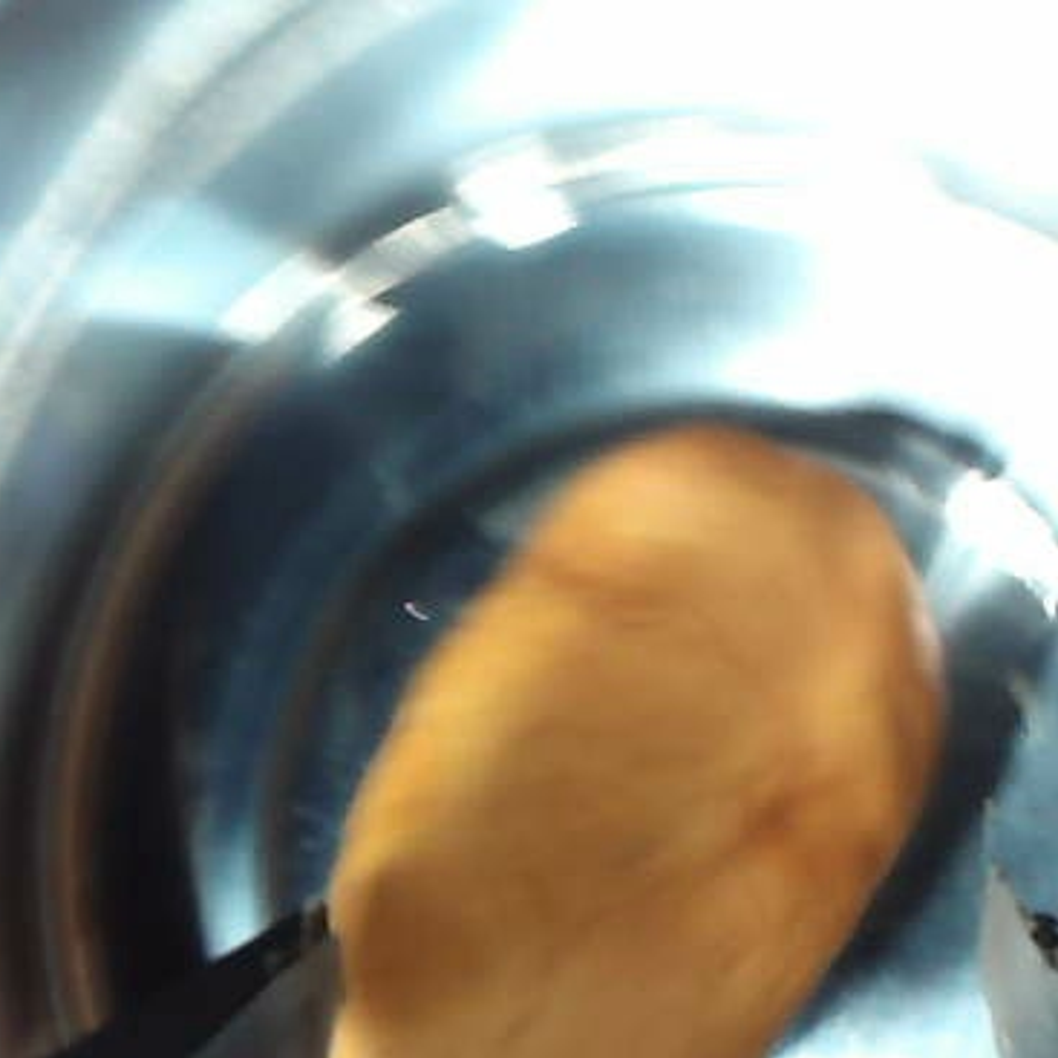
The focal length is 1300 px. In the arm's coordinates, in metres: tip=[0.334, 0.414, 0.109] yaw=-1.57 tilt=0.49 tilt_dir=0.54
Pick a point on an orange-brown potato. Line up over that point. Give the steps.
Orange-brown potato: at (629, 837)
Going straight down, the gripper lands at: (667, 939)
Gap right in the picture ≈ 0.000 m
Gap up in the picture ≈ 0.011 m
Picture right, in the arm's axes = (cos(yaw), sin(yaw)) = (cos(-1.57), sin(-1.57)) = (0.001, -1.000)
Picture up, in the arm's axes = (-sin(yaw), cos(yaw)) = (1.000, 0.001)
Move = gap right × picture right + gap up × picture up = 0.000 × (0.001, -1.000) + 0.011 × (1.000, 0.001) = (0.011, 0.000) m
Goal = tip + move = (0.334, 0.414) + (0.011, 0.000) = (0.345, 0.414) m
Length of the move = √(0.011² + 0.000²) = 0.011 m
Lined up already (within 0.02 m)? 0.011 < 0.02, so yes
